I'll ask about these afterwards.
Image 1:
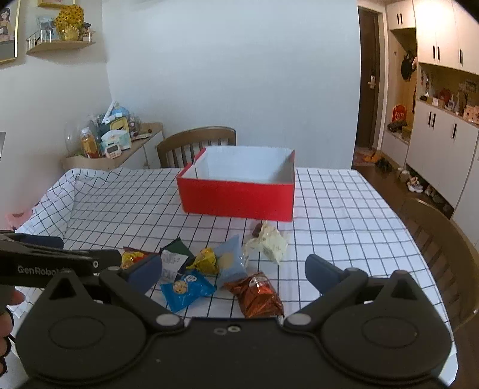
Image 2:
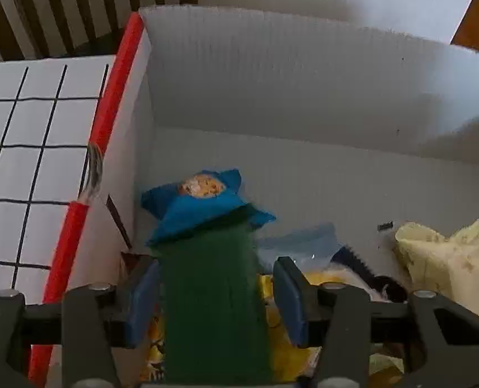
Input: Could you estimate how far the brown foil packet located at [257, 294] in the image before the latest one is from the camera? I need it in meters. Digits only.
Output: 0.314
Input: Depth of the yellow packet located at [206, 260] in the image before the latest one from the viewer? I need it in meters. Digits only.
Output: 0.391
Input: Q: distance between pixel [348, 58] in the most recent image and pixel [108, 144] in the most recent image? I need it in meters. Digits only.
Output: 0.149
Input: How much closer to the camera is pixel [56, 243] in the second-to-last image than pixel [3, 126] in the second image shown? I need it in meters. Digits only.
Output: 0.110
